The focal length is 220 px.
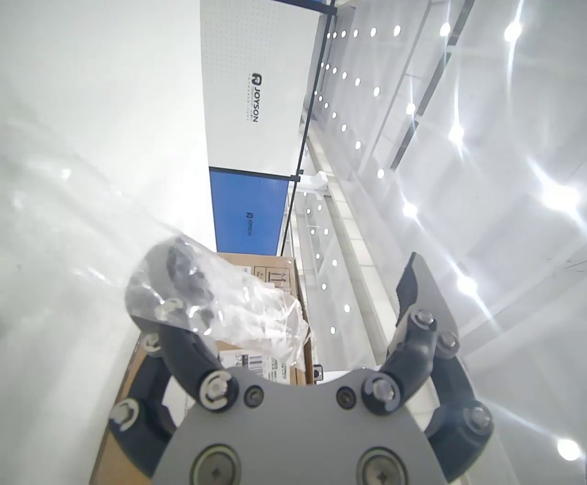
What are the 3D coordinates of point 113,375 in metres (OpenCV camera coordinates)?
(-0.151, 0.108, 0.167)

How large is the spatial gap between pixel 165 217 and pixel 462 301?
17.848 ft

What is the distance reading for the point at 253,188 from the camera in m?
2.51

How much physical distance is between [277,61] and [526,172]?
419.0 cm

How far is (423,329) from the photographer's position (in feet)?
0.25

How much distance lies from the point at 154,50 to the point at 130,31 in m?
0.04

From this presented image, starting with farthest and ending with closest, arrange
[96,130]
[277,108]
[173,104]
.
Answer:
[277,108]
[173,104]
[96,130]

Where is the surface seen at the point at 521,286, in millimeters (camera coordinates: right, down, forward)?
(3663, 743, 3394)

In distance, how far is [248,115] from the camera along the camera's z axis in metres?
2.02

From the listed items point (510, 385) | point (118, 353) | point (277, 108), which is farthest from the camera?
point (510, 385)

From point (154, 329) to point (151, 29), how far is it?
0.26 meters

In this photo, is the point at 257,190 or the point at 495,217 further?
the point at 495,217

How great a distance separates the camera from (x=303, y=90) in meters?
1.93

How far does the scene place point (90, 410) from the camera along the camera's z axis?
0.14 meters

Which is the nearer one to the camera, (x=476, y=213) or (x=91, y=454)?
(x=91, y=454)

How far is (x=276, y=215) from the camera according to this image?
2768 millimetres

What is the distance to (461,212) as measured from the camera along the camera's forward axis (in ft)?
14.42

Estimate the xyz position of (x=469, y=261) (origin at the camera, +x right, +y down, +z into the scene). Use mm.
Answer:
(3352, 387, 4232)

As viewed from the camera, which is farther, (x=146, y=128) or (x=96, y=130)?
(x=146, y=128)

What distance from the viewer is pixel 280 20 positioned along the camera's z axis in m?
1.60

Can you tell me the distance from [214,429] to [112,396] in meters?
0.20

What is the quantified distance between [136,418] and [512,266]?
16.660 feet

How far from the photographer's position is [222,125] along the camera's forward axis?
205.9 centimetres
